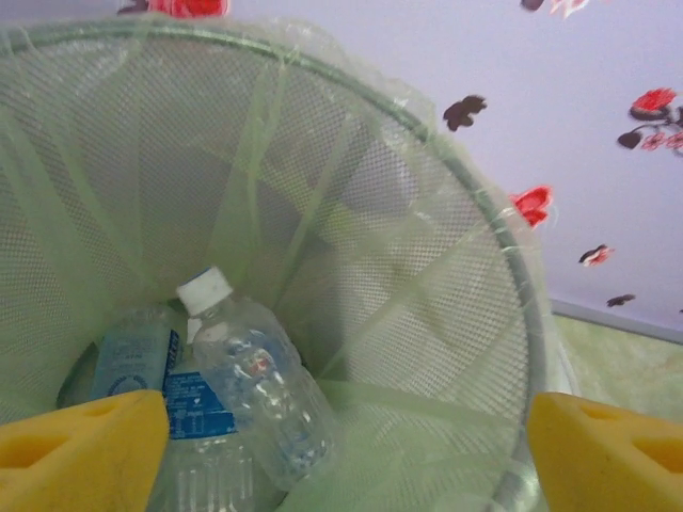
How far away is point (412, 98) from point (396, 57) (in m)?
0.143

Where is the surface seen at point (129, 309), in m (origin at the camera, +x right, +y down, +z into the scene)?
(-0.167, 0.043, 0.329)

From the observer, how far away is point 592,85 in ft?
1.223

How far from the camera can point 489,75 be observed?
0.367 meters

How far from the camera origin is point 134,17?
19.8cm

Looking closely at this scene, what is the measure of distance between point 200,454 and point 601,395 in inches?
21.14

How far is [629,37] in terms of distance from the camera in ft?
1.112

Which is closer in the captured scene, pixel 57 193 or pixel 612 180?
pixel 57 193

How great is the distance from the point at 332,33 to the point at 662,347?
2.301ft

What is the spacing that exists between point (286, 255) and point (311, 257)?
2.3cm

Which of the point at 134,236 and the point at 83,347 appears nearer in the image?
the point at 134,236

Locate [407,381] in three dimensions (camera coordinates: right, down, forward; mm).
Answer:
(39, 75, 251)

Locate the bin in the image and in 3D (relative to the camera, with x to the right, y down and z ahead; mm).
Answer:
[426,268], at (49, 7, 242)

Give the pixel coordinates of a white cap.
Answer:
[205,290]

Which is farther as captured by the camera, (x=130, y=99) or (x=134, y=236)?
(x=134, y=236)

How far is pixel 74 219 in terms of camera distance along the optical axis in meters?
0.238

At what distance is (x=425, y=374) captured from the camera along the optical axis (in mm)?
237

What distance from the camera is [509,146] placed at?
1.410 feet

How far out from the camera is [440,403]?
213 mm
